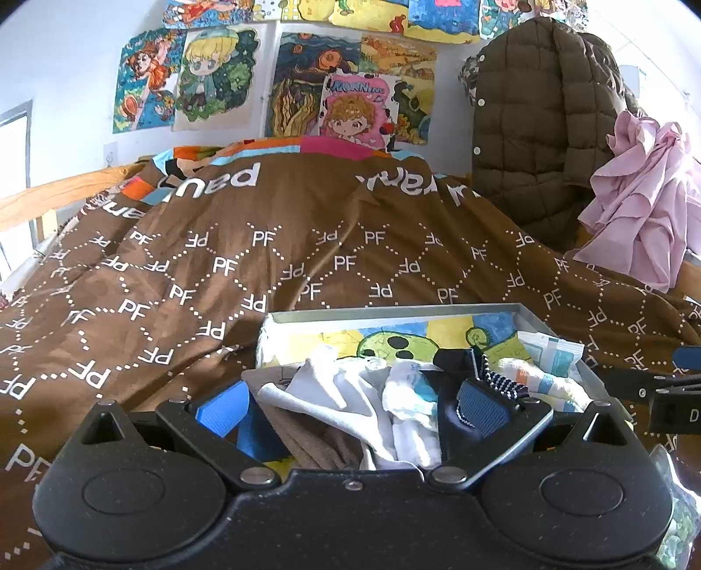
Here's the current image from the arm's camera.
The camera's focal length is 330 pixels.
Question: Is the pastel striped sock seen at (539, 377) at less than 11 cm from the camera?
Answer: no

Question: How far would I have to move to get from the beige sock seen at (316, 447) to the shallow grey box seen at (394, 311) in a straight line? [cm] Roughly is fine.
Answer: 23 cm

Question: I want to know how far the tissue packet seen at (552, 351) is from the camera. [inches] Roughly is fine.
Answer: I'd estimate 12 in.

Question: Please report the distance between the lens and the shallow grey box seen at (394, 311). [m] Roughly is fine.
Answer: Estimated at 0.41 m.

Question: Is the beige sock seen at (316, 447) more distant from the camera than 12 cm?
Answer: yes

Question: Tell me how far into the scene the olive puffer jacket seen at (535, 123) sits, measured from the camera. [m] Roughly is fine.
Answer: About 0.60 m from the camera.

